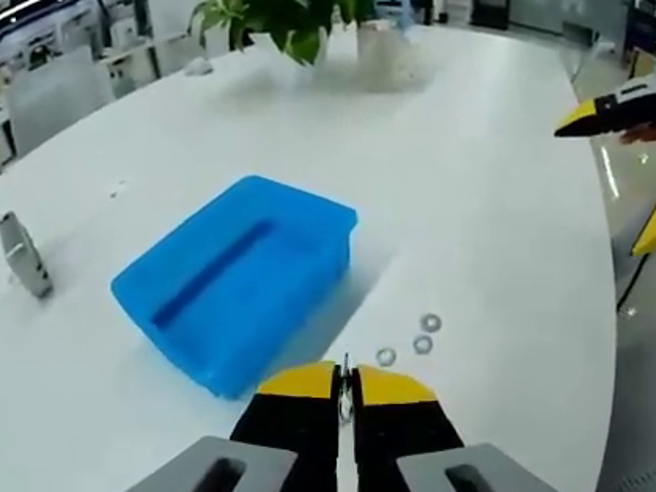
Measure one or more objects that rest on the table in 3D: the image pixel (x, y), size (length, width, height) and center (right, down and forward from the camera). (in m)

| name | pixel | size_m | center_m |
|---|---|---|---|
| blue plastic tray | [221, 296] | [0.168, 0.127, 0.050] | [-0.070, 0.025, 0.254] |

